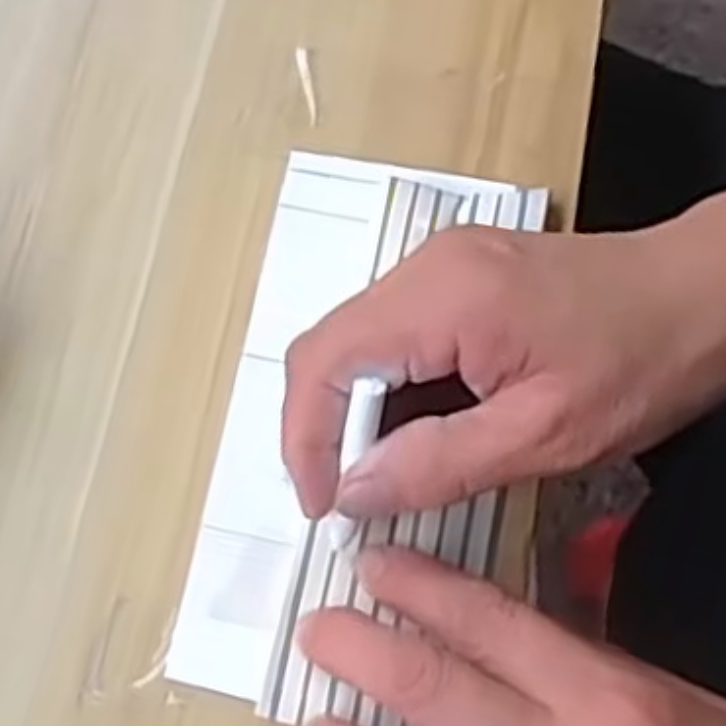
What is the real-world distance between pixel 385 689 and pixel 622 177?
1.188ft

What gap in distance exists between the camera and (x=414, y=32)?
410mm

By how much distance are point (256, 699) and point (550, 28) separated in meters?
0.240

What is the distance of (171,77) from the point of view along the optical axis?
15.64 inches

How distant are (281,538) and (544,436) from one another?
0.293ft

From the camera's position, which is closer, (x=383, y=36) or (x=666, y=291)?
(x=666, y=291)

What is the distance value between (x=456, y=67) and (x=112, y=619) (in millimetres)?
215

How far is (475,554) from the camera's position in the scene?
345mm

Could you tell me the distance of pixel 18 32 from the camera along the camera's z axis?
0.399 metres

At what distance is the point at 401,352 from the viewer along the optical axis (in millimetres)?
310

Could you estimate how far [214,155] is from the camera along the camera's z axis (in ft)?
1.276

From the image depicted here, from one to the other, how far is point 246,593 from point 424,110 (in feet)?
0.561

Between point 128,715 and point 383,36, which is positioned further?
point 383,36

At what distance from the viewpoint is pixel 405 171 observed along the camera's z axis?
385 millimetres

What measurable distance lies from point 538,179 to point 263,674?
0.178 m

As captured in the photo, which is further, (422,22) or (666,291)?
(422,22)

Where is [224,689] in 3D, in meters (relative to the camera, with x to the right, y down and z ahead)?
(-0.040, 0.092, 0.332)

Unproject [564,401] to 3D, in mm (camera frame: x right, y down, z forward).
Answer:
(48, 9, 296)

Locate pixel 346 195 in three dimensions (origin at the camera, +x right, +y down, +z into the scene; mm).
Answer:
(-6, -55, 381)

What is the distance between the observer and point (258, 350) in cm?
36.2

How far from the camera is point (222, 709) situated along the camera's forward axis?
1.086 feet
